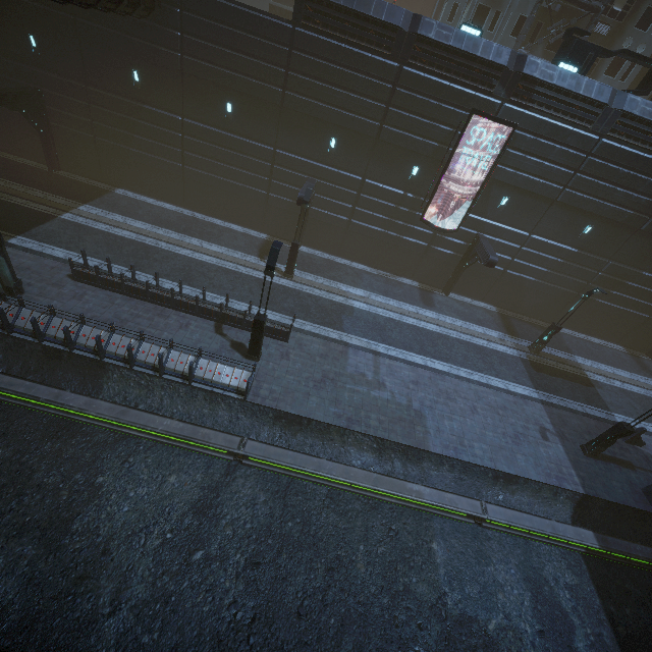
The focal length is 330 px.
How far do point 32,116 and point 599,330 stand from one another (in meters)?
43.1

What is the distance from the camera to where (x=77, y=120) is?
69.8 feet

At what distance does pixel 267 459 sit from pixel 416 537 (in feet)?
20.8

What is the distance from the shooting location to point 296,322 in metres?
18.0

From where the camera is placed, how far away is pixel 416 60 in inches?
697

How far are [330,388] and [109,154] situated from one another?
2244 cm

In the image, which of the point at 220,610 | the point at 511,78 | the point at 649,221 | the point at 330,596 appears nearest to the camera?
the point at 220,610

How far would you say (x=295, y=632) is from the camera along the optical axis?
9484 millimetres

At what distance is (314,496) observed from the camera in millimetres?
12453

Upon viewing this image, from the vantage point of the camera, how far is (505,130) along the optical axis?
18703mm

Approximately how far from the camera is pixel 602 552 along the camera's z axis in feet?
45.0

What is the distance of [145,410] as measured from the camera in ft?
42.9

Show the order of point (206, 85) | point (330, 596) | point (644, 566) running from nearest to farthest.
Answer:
point (330, 596), point (644, 566), point (206, 85)

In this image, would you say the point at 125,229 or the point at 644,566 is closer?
the point at 644,566

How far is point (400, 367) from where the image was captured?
17594mm

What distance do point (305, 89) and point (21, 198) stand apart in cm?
1825

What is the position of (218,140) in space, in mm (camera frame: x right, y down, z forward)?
(-6893, -11923, 20906)

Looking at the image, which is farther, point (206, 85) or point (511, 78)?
point (206, 85)

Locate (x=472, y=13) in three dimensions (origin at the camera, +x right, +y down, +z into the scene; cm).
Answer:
(1152, -2460, 2569)

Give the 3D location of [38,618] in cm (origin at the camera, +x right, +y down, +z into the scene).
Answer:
(-739, 752, 837)

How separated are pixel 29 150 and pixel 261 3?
2164cm

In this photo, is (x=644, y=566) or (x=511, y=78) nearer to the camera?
(x=644, y=566)

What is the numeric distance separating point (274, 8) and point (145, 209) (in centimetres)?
2059
